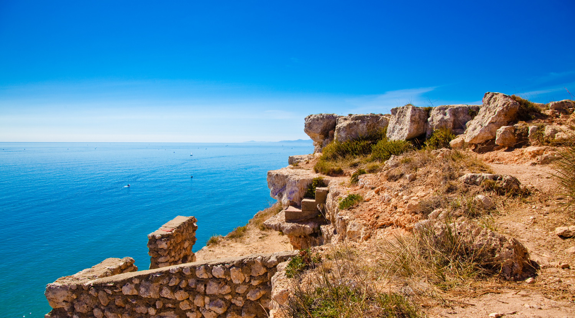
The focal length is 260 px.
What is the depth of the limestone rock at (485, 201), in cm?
464.8
